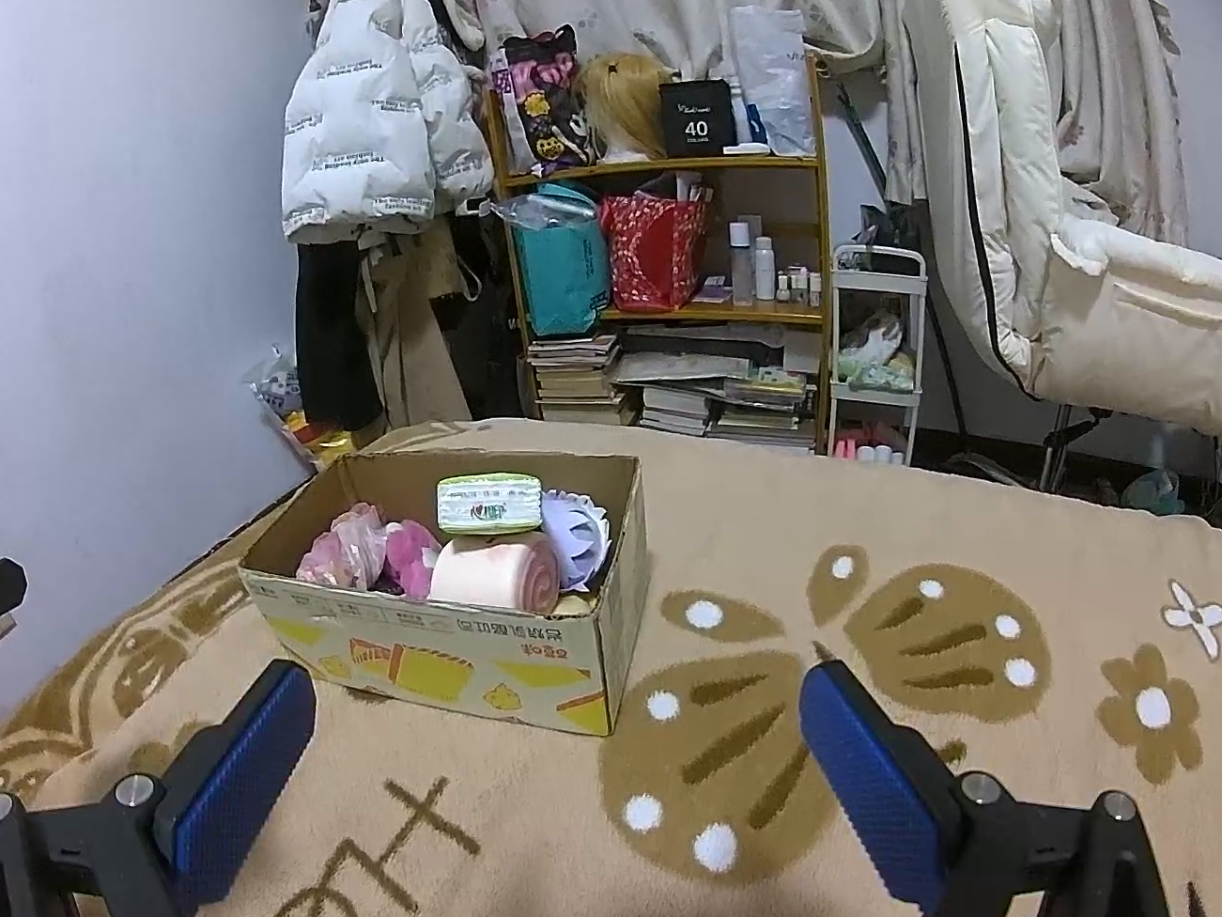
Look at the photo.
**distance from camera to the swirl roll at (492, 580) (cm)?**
around 29.3 centimeters

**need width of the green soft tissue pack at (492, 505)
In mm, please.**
around 32 millimeters

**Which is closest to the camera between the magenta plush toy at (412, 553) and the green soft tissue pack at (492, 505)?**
the green soft tissue pack

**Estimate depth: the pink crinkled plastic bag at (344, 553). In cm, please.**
around 38.9 centimeters

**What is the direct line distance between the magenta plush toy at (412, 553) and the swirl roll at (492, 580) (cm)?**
around 13.9 centimeters

